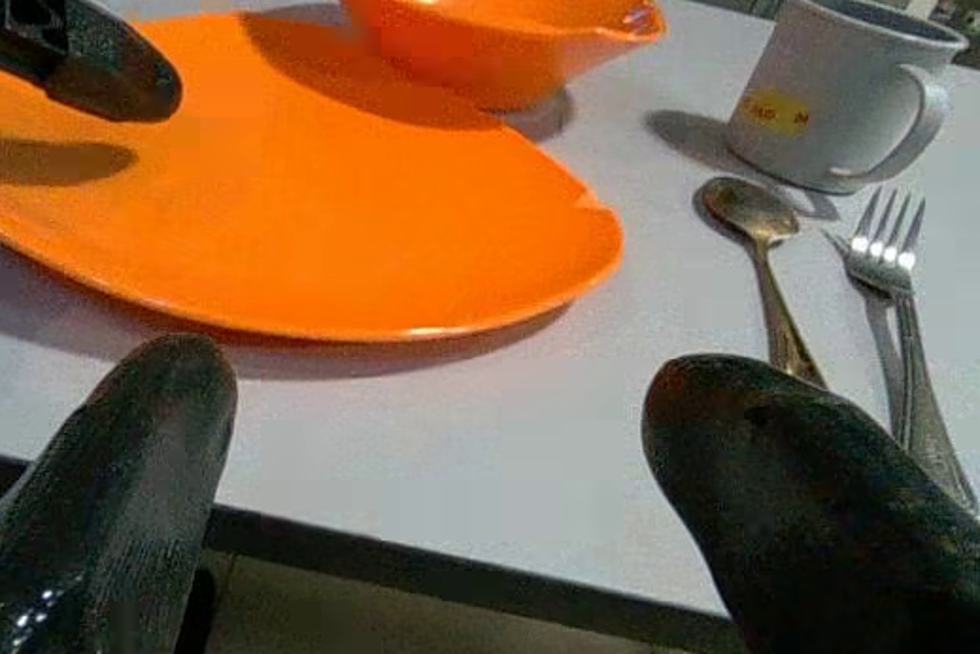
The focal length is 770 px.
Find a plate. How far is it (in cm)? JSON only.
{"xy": [433, 223], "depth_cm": 27.1}
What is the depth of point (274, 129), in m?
0.303
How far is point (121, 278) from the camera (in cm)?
19.2
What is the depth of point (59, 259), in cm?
18.5
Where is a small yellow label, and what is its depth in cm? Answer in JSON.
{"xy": [773, 110], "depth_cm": 37.5}
